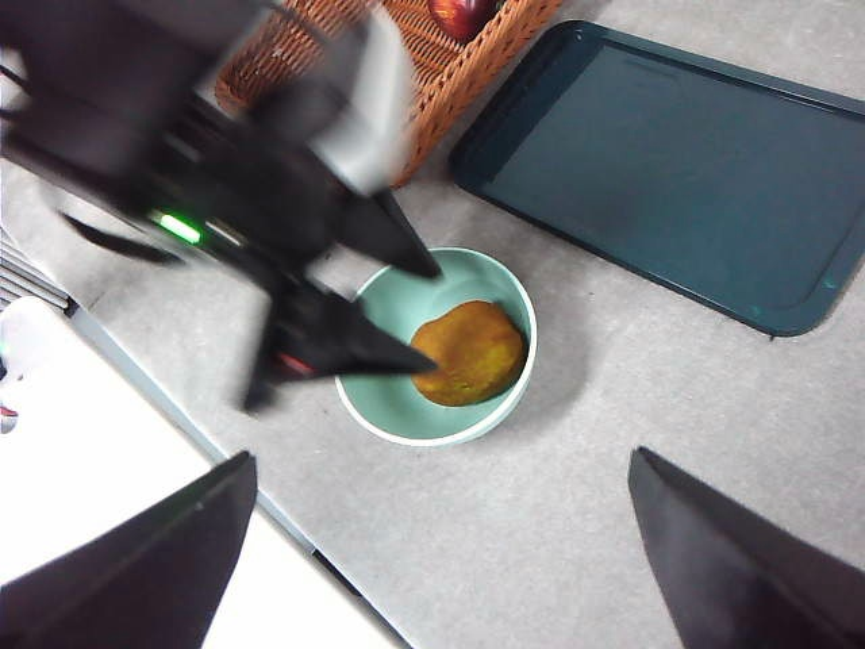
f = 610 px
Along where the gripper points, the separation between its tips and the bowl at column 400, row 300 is 10.5 in.
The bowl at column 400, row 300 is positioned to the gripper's left.
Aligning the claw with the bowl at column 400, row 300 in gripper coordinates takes 1.1 in left and 2.2 in down.
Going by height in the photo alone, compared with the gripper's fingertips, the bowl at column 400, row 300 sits higher.
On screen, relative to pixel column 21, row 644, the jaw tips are higher.
